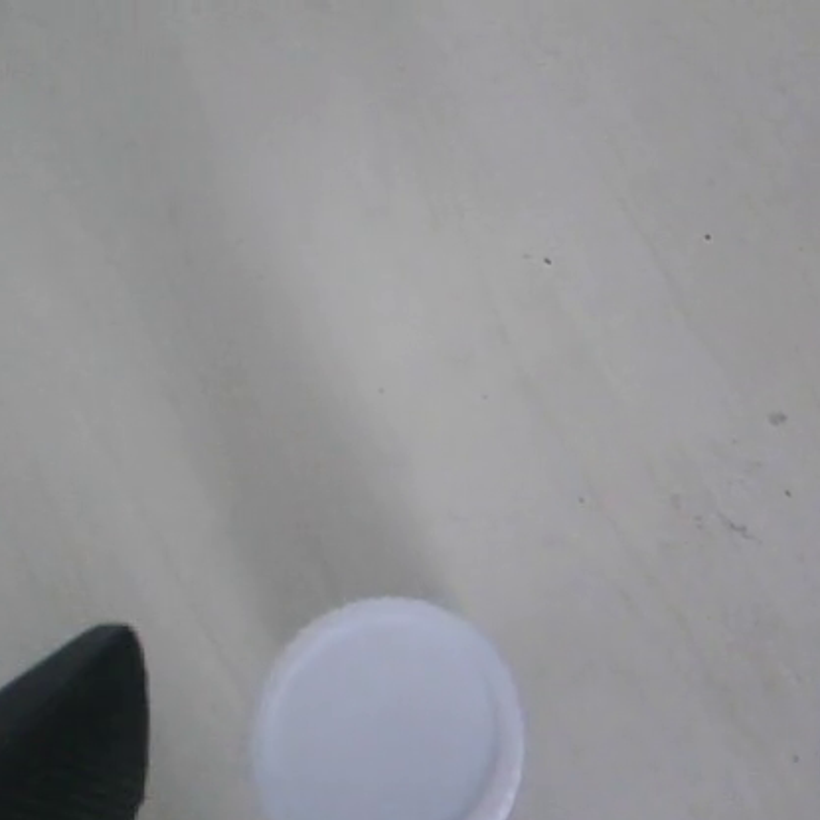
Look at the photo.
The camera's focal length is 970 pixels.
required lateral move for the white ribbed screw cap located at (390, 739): left
